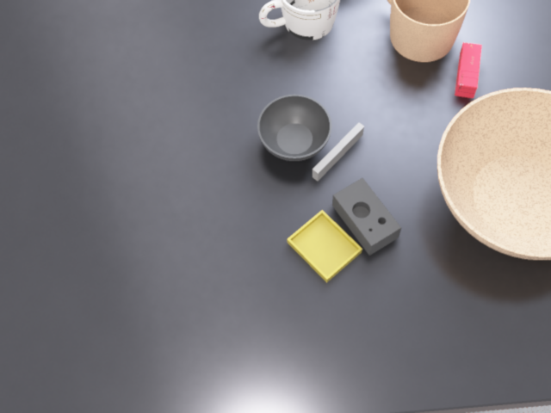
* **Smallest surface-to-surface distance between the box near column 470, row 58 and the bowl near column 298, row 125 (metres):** 0.173
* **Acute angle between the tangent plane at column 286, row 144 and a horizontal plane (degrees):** 0
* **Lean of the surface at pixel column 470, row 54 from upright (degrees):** 90
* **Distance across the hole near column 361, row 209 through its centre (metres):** 0.022
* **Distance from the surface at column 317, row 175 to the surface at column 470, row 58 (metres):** 0.261
